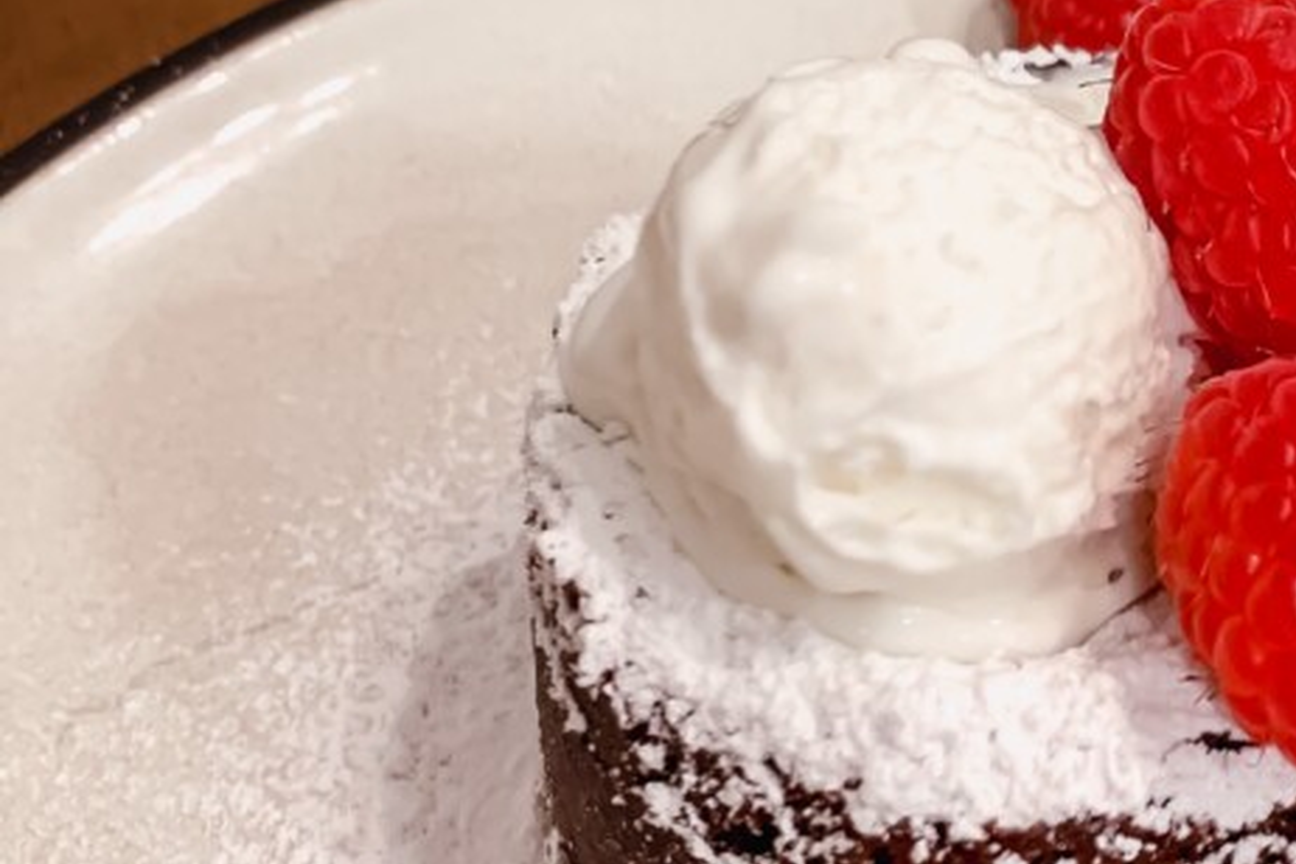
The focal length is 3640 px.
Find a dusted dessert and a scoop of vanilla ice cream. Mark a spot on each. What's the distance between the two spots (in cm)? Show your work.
Dusted dessert: at (1216, 767), depth ~ 21.1 cm
Scoop of vanilla ice cream: at (899, 360), depth ~ 19.9 cm
Offset across the image ~ 3.0 cm
Depth offset = 21.1 - 19.9 = 1.2 cm
Straight-line distance = sqrt(offset across the image**2 + depth offset**2) = sqrt(3.0**2 + 1.2**2) = 3.2 cm
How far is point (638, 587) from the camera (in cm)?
22.0
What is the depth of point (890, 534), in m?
0.204
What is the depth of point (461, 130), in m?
0.294
